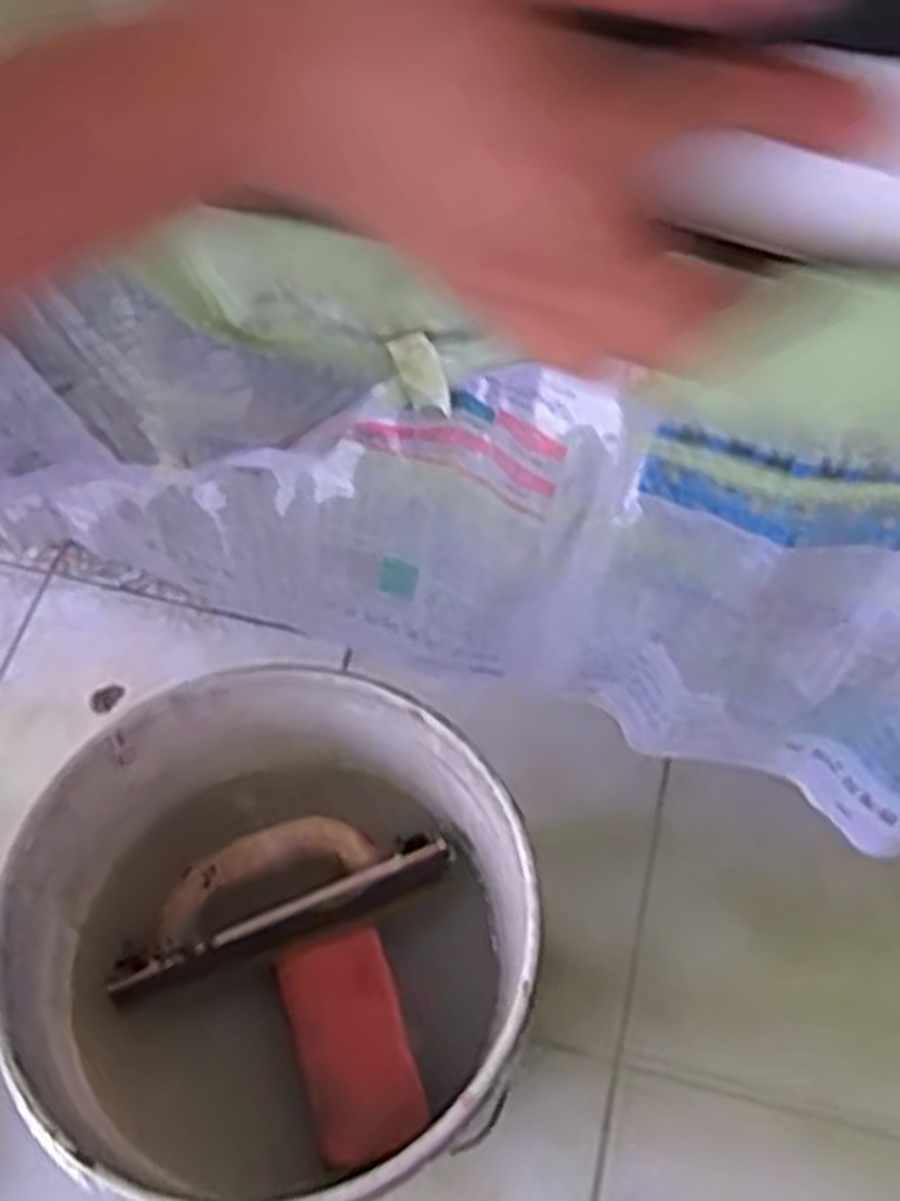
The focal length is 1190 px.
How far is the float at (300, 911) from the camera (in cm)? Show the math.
Opposite edges: (108, 997), (453, 851)
True span ≈ 24.5 cm
Apparent span = √((453 − 108)² + (997 − 851)²) = 375 px
Distance from the camera = focal length × true span ÷ apparent span = 1190 × 24.5 ÷ 375 = 77.7 cm
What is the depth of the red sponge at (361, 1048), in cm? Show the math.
Opposite edges: (319, 940), (380, 1160)
True span ≈ 13.9 cm
Apparent span = √((380 − 319)² + (1160 − 940)²) = 228 px
Distance from the camera = focal length × true span ÷ apparent span = 1190 × 13.9 ÷ 228 = 72.5 cm
